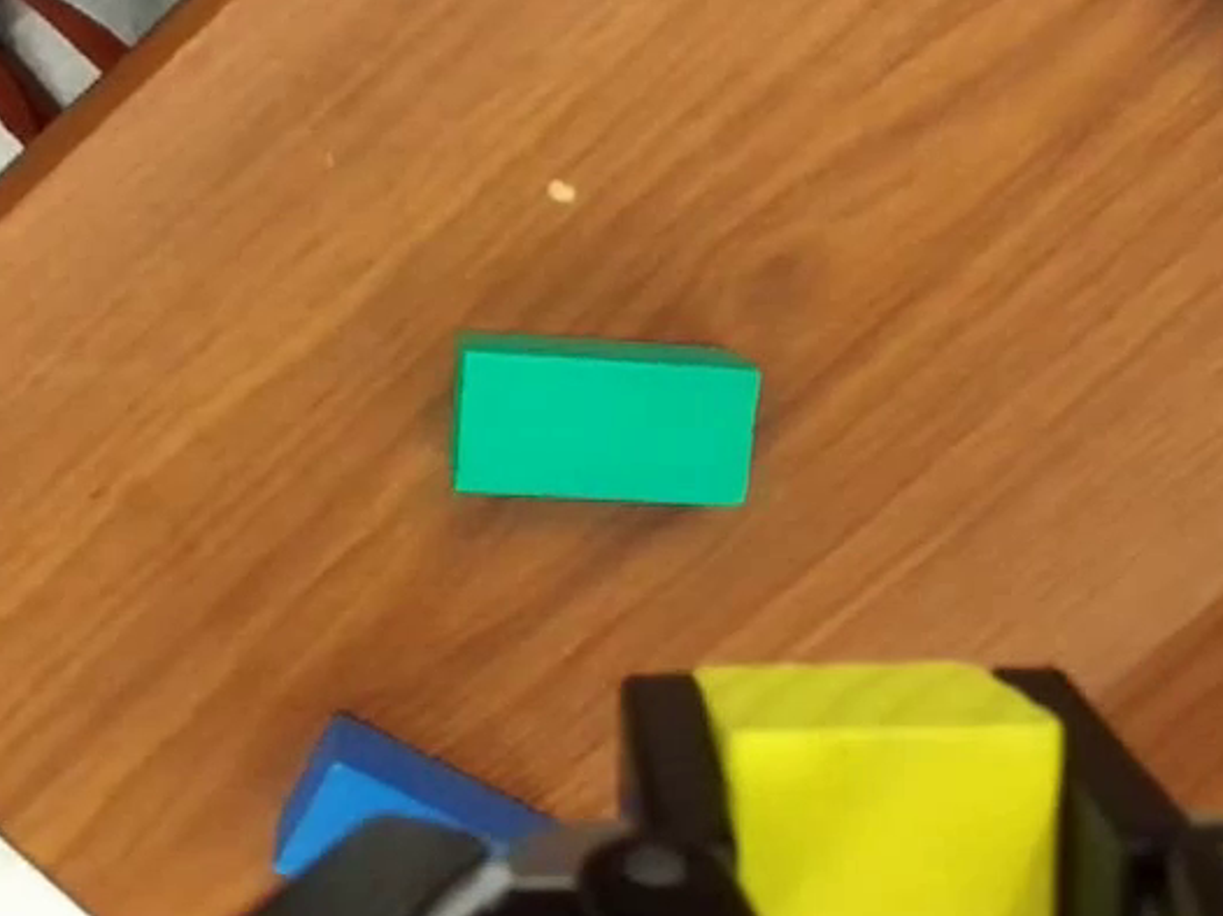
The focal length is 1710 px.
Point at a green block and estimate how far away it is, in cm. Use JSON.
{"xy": [598, 417], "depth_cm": 34.0}
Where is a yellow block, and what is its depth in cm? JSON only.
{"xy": [889, 761], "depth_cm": 14.6}
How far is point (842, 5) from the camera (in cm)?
34.8
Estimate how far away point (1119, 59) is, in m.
0.36
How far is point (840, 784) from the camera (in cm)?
14.6
